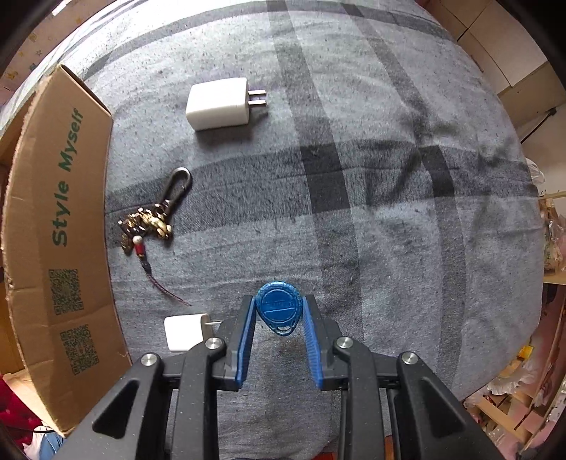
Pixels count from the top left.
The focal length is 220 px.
- Width of the blue key fob please.
- 1.1 inches
- what depth is the grey plaid bedsheet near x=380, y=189 at
- 5.9 inches
- Could you estimate how far the blue key fob is from the camera?
- 4.6 inches
